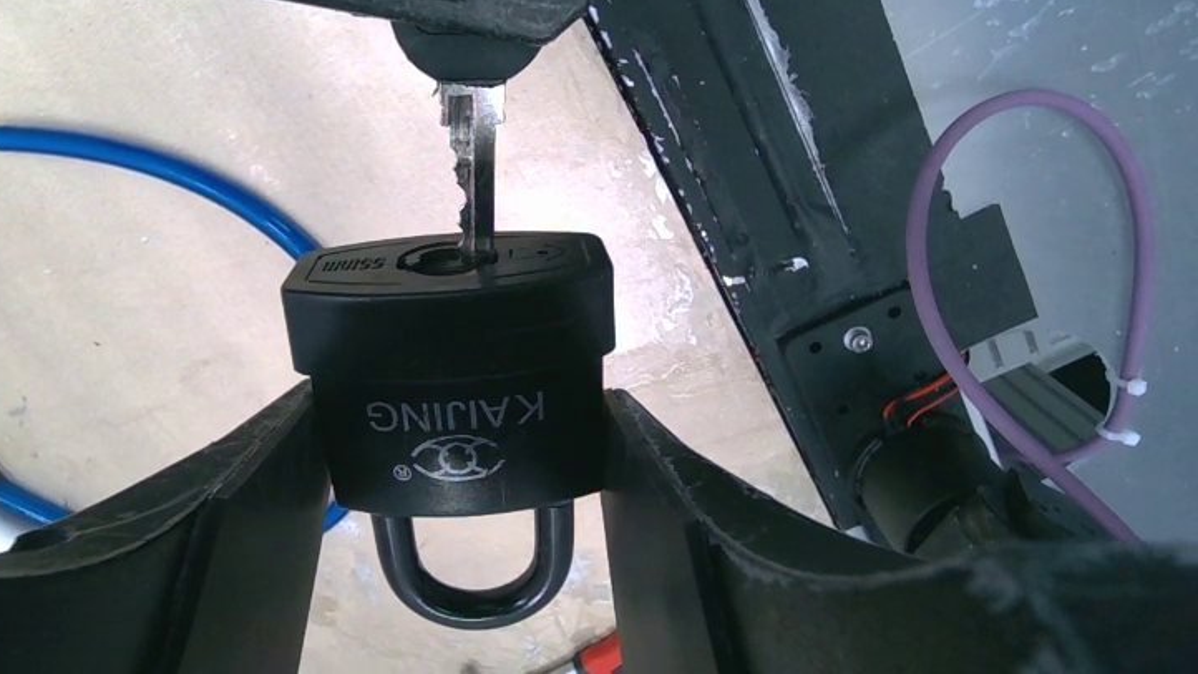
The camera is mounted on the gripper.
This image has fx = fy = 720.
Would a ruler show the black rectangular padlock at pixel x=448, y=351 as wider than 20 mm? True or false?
true

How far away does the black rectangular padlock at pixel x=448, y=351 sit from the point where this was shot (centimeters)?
11.7 cm

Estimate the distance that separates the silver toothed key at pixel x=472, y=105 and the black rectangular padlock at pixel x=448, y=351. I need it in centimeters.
4.0 cm

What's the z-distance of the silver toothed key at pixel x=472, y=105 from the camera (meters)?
0.117 m

